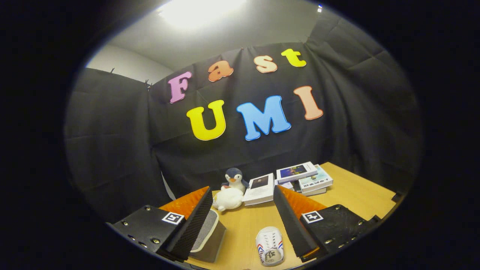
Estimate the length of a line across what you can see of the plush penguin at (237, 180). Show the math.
Real span: about 13.4 cm
Endpoints: (225, 178), (247, 182)
Span in the image = sqrt((247 - 225)^2 + (182 - 178)^2) = 22 px
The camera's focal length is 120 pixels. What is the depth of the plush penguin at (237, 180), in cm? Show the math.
Depth = focal length * real span / span in the image = 120 * 13.4 / 22 = 73.1 cm
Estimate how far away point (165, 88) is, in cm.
97.8
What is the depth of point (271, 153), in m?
0.907
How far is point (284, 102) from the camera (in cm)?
85.6
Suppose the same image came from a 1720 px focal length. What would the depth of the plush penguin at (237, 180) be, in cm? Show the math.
Depth = focal length * real span / span in the image = 1720 * 13.4 / 22 = 1047.6 cm
